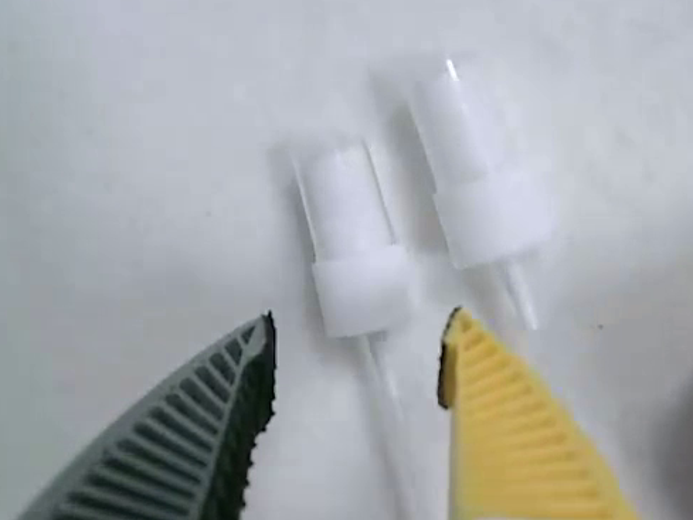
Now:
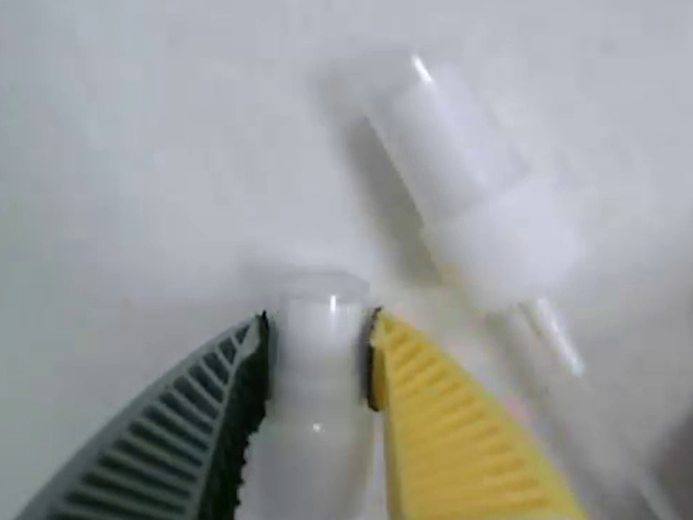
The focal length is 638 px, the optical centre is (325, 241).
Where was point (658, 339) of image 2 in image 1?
[691, 286]
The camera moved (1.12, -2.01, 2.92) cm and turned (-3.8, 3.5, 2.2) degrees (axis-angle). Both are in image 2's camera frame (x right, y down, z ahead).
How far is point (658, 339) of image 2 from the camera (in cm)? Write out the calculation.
In image 1: (691, 286)
Lens distortion: small
Without the rotation = (691, 286) rotated by (3.8, -3.5, -2.2) degrees = (641, 230)
Shift in y = 230 − 339 = -109 px
Pixels from centre = 230 − 241 = -11 px
Depth = (focal length × move down − pixels from centre × move ahead) ÷ shift = (638 × (-2.01) − (-11) × 2.92) ÷ (-109) = (-1282.38 − (-32.12)) ÷ (-109) = -1250.26 ÷ (-109) = 11.5 cm
